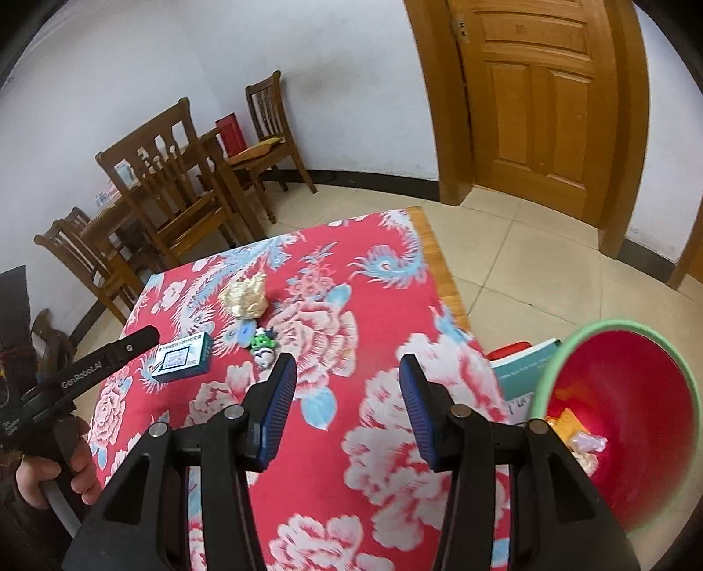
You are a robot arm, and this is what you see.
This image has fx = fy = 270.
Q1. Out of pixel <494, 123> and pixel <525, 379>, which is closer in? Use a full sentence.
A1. Between pixel <494, 123> and pixel <525, 379>, the one more in the foreground is pixel <525, 379>.

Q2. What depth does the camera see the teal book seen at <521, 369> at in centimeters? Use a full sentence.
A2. From the look of it, the teal book seen at <521, 369> is 43.2cm from the camera.

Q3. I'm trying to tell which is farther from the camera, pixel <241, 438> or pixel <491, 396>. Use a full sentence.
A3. Of pixel <241, 438> and pixel <491, 396>, the camera is farther from pixel <491, 396>.

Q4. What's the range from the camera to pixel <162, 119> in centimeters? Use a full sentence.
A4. The photo places pixel <162, 119> at a depth of 65.2cm.

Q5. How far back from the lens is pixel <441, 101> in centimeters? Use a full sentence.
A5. In this image, the depth of pixel <441, 101> is roughly 92.6cm.

